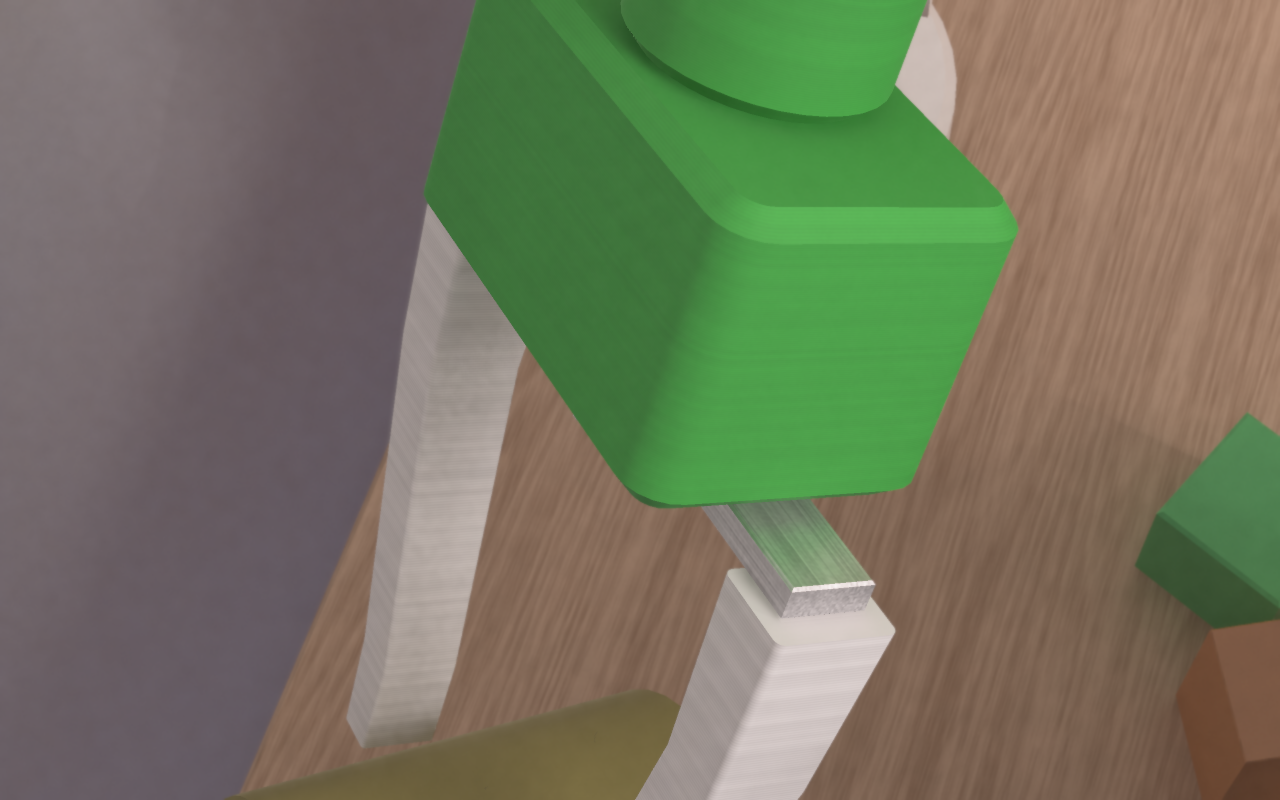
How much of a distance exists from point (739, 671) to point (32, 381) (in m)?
0.60

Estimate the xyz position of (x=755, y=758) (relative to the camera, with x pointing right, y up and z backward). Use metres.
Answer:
(0.018, -0.055, -0.387)

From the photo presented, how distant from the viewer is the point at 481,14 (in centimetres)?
40.7

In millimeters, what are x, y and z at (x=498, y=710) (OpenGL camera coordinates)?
(-44, -96, -782)

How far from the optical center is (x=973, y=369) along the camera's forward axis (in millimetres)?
828

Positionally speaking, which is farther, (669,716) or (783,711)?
(669,716)

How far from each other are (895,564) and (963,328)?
16.83 inches

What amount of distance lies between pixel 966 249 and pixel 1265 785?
41.3 cm

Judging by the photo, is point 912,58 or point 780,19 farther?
point 912,58

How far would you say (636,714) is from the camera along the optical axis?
49.4 centimetres

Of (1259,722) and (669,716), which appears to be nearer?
(669,716)

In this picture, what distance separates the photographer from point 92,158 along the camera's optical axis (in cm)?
92.2

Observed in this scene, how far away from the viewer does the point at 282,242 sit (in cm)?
116.2

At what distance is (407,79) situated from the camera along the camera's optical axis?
4.192ft

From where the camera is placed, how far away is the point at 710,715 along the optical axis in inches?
15.24

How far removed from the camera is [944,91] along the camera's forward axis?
0.83m

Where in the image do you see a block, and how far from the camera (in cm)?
[1223, 532], 75.3 cm

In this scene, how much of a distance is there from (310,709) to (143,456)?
0.31 m
